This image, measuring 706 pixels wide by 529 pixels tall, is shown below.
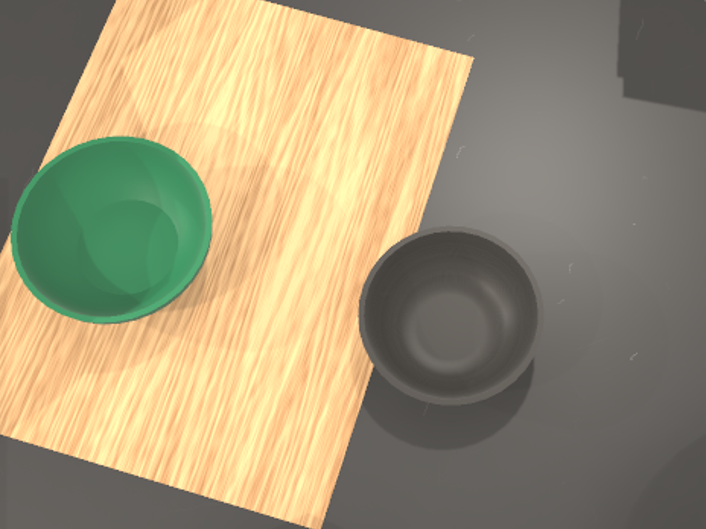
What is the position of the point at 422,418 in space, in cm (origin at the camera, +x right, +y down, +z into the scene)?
(3.6, 7.9, 57.4)

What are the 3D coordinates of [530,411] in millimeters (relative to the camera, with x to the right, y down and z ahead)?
(91, 76, 571)

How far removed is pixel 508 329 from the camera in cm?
57.7

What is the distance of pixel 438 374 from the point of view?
57.5 cm

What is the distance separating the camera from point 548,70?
24.83 inches

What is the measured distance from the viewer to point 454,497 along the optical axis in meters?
0.561

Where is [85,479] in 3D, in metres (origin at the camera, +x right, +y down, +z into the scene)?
(-0.132, 0.107, 0.577)

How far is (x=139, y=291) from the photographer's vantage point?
602 millimetres

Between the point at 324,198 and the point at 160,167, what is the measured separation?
0.289 feet

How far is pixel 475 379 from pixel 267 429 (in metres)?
0.109

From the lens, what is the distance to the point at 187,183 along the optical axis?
598mm

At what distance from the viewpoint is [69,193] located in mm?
609

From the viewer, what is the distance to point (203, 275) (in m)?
0.606

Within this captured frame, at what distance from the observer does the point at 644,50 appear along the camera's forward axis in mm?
631
